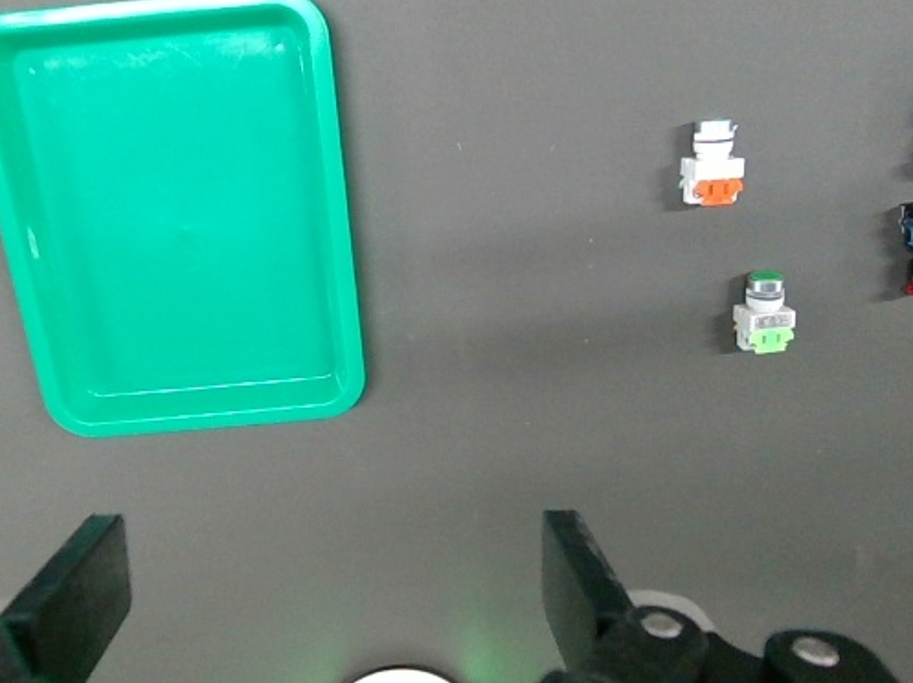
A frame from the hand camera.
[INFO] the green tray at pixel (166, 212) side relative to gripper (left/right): Left
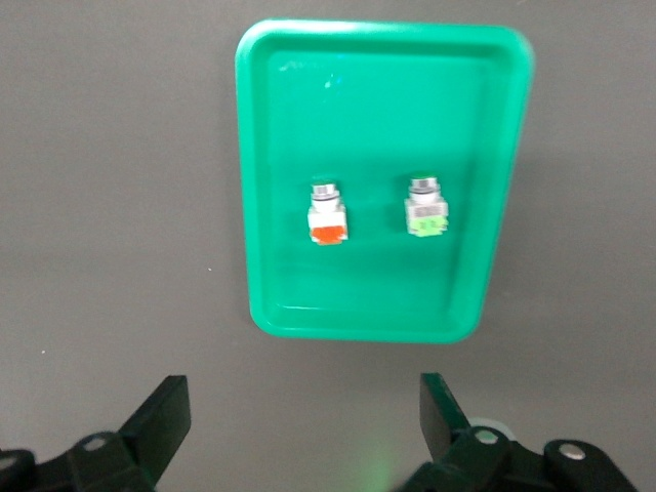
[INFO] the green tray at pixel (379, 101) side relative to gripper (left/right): Right
